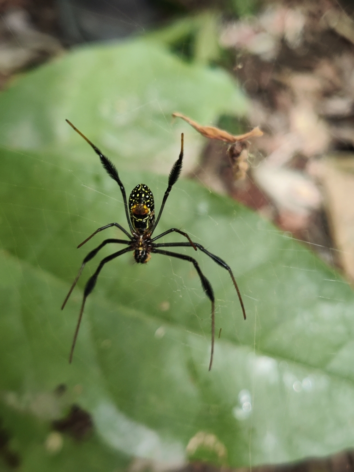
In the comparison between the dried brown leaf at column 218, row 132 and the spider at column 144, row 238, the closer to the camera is the dried brown leaf.
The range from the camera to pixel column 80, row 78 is 7 inches.
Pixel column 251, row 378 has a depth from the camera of 5 inches.
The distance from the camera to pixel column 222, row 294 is 6 inches.
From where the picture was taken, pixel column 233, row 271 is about 6 inches away.
